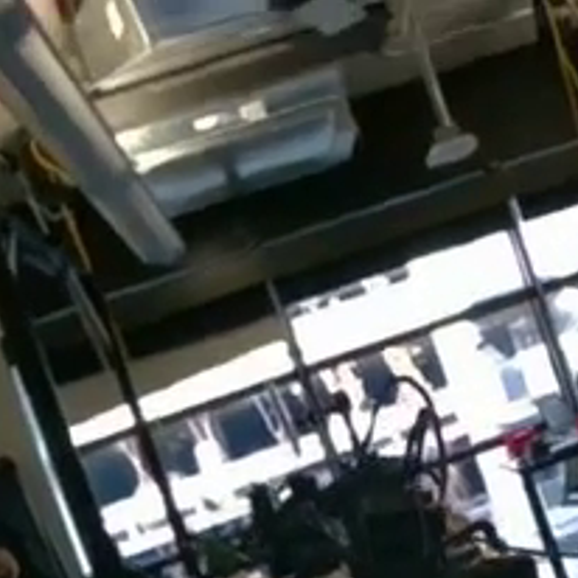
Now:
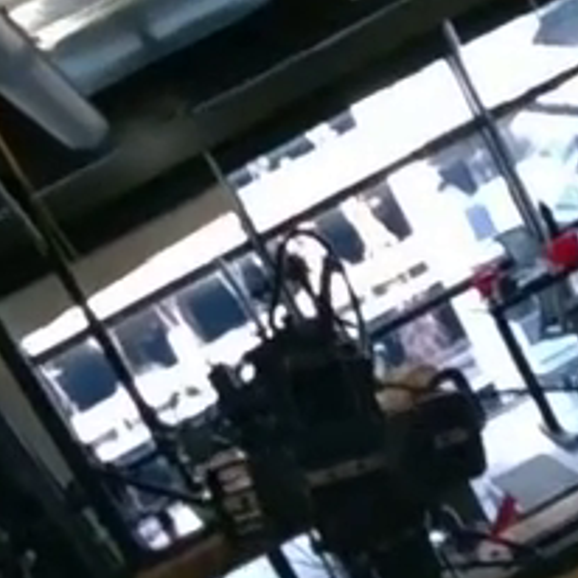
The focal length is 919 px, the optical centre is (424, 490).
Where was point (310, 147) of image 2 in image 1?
[361, 292]
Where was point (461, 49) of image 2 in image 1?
[522, 224]
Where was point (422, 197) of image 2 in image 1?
[461, 353]
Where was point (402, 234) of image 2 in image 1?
[437, 384]
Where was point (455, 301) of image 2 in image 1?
[482, 456]
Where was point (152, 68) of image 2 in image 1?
[232, 202]
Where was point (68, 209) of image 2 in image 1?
[130, 316]
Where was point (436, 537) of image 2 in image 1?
out of view
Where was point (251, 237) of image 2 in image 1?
[297, 367]
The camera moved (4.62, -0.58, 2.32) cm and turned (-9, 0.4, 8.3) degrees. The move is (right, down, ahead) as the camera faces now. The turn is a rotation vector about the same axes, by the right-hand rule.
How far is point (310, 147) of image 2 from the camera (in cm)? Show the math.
In image 1: (361, 292)
Lens distortion: small
Without the rotation = (361, 292) rotated by (9, -0.4, -8.3) degrees = (311, 147)
Disparity in x = 311 - 310 = 1 px, too small to triangulate
Estimated depth ≈ 471.8 cm
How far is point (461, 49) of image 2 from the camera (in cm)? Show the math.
In image 1: (522, 224)
Lens distortion: small
Without the rotation = (522, 224) rotated by (9, -0.4, -8.3) degrees = (469, 47)
Disparity in x = 469 - 461 = 8 px, too small to triangulate
Estimated depth ≈ 467.4 cm
